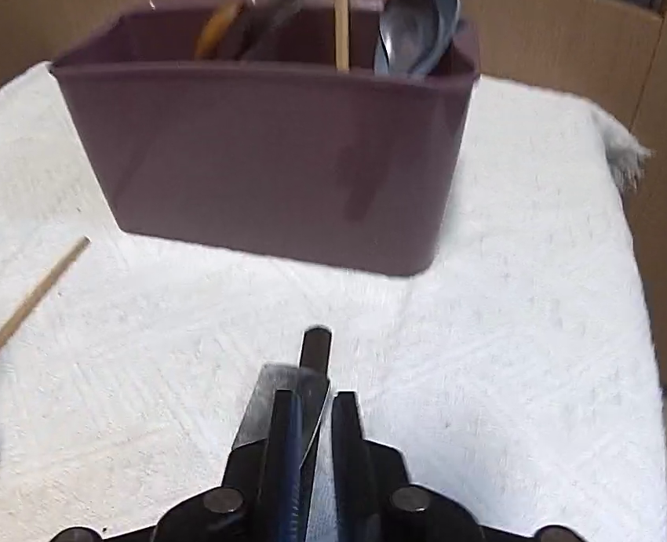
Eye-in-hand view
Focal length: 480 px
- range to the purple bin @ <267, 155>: 193 mm
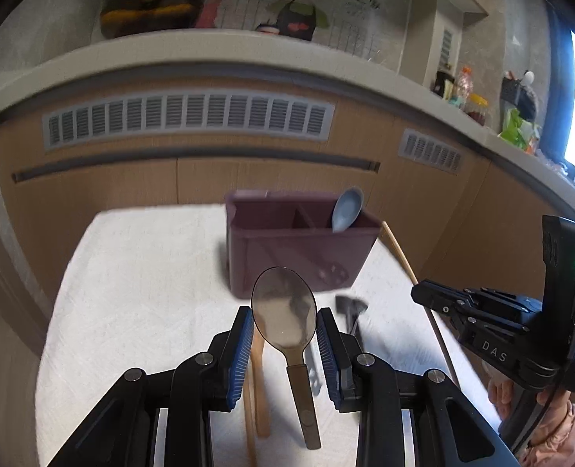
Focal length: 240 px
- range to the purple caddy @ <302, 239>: 253 mm
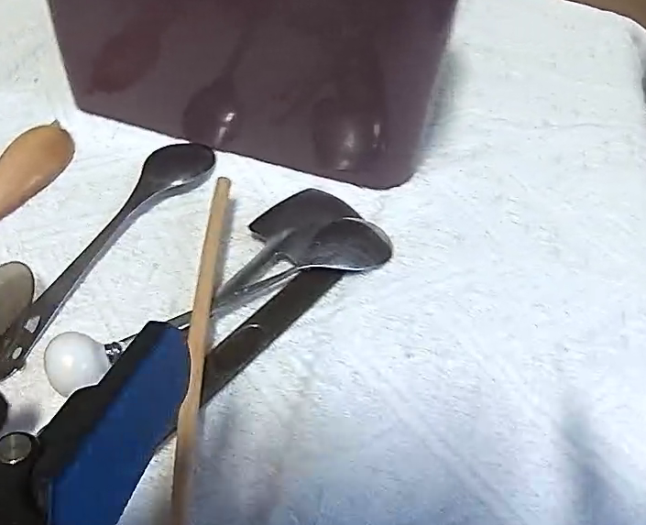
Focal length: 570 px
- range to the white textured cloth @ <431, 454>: 170 mm
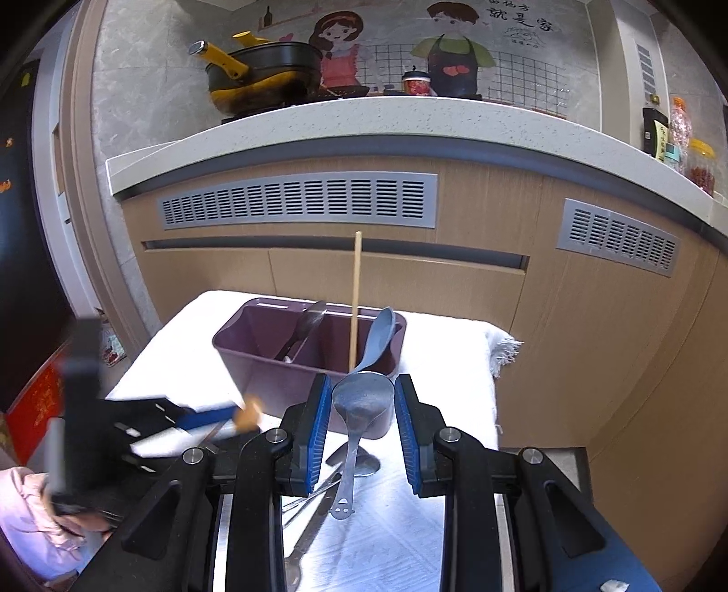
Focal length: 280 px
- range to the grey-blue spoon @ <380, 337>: 280 mm
